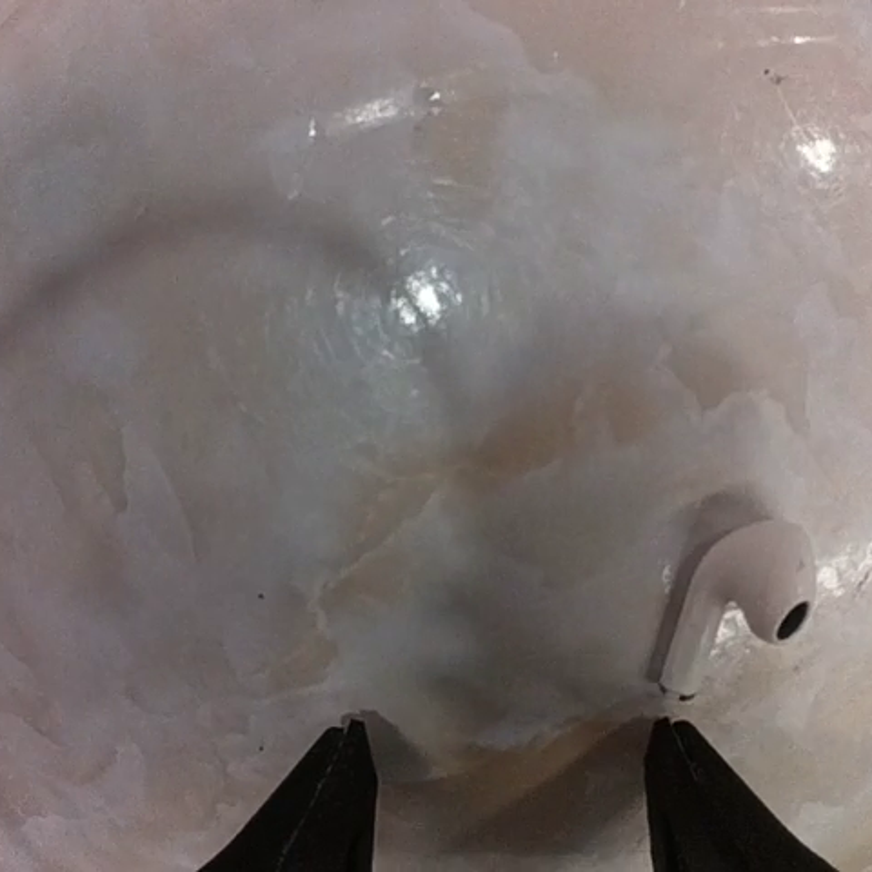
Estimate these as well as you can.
[INFO] lateral and vertical TCP move to the smooth white earbud at (762, 567) (centimeters; use signs: + is right and down): 3.9, -2.8
